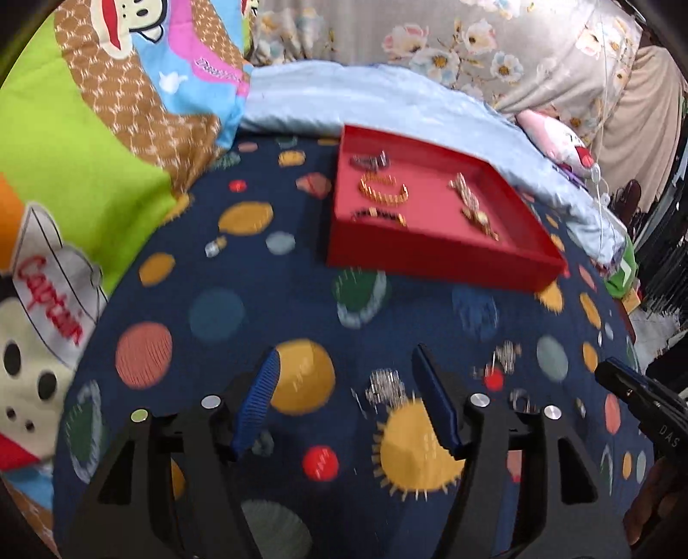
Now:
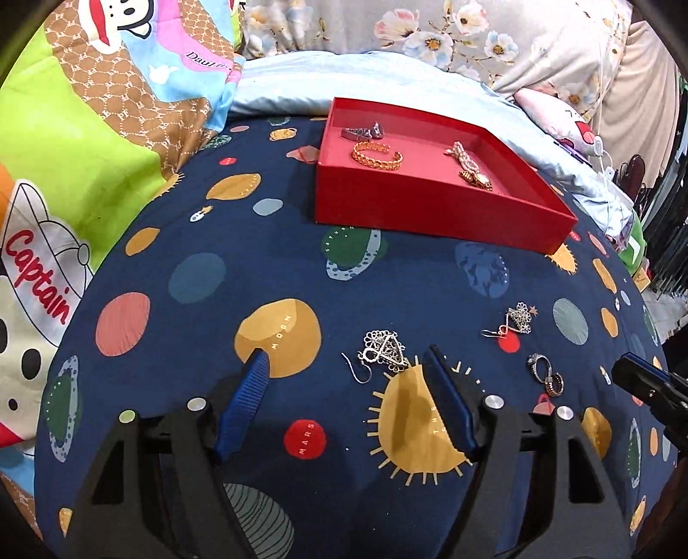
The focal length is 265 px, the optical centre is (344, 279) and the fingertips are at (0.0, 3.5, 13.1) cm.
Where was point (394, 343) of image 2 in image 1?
[395, 380]
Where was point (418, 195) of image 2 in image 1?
[424, 247]
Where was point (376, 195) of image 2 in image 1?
[385, 243]
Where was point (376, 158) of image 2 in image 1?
[382, 192]
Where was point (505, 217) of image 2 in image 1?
[501, 266]
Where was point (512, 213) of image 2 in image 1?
[506, 261]
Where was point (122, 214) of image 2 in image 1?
[134, 235]
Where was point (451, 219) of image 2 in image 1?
[451, 267]
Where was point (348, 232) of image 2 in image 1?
[357, 277]
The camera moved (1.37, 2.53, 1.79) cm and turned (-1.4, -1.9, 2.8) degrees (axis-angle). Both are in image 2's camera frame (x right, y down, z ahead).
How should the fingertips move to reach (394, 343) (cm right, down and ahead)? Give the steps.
In image 1: (395, 380)
Lens distortion: too large to triangulate
Depth: about 14.0 cm
Right of the camera = (x - centre x) * depth / focal length = (394 - 344) * 14.0 / 265 = 2.6 cm
Down from the camera = (y - centre y) * depth / focal length = (343 - 279) * 14.0 / 265 = 3.4 cm
Offset = (right, down, depth) - fingertips = (2.6, 3.4, 14.0) - (0.0, 3.5, 13.1) = (2.6, -0.1, 0.9) cm
Between the fingers? maybe
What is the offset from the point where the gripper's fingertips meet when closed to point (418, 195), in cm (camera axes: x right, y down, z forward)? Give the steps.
In image 1: (424, 247)
Lens distortion: too large to triangulate
Depth: about 17.0 cm
Right of the camera: about 5.1 cm
Down from the camera: about -5.7 cm
Offset = (right, down, depth) - fingertips = (5.1, -5.7, 17.0) - (0.0, 3.5, 13.1) = (5.1, -9.2, 3.9) cm
Between the fingers? no
